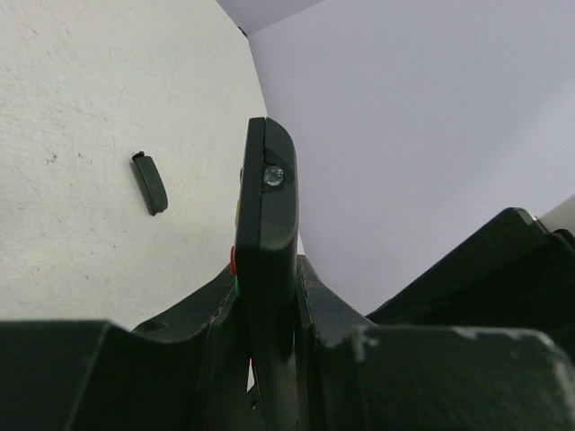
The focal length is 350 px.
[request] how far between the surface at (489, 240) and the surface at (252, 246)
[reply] 5.4 in
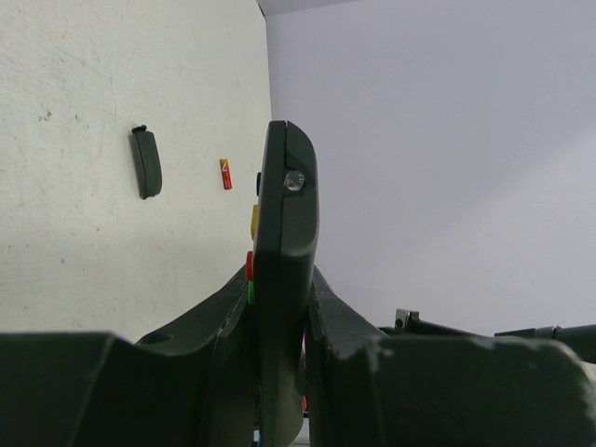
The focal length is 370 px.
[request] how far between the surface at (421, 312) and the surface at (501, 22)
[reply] 26.1 in
